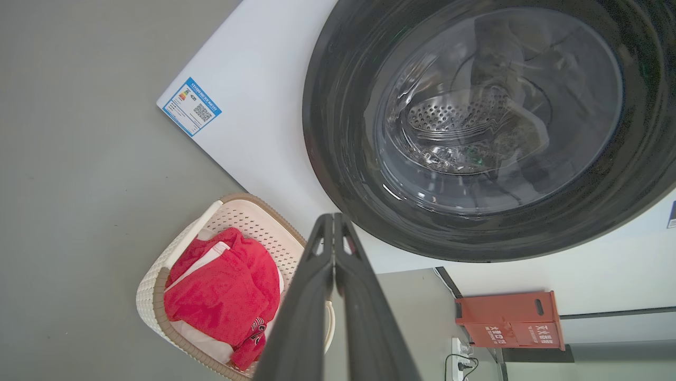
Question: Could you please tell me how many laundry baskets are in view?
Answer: There is one laundry basket in view.

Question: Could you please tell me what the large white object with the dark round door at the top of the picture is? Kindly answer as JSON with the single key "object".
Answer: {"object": "washing machine"}

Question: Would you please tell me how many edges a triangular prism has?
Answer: Nine edges

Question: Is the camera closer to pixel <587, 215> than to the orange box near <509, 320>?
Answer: Yes

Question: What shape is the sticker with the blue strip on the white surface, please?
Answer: Rectangular

